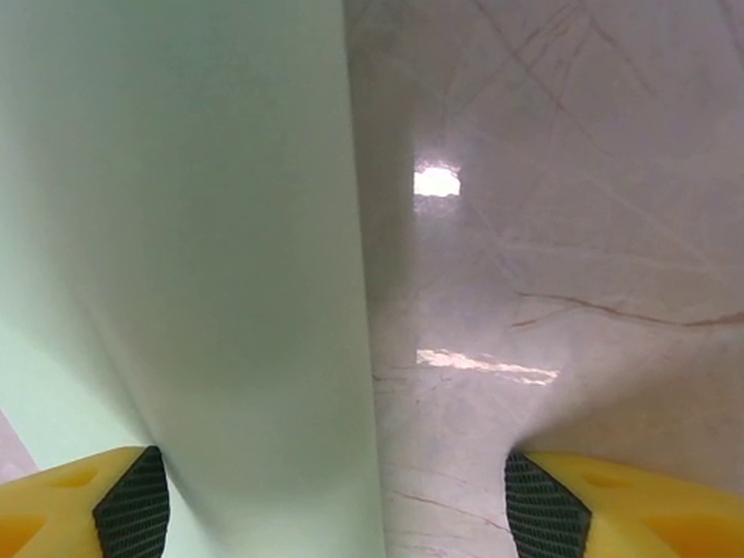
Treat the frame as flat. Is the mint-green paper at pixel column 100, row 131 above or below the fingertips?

above

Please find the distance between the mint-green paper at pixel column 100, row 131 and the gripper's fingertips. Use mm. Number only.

61

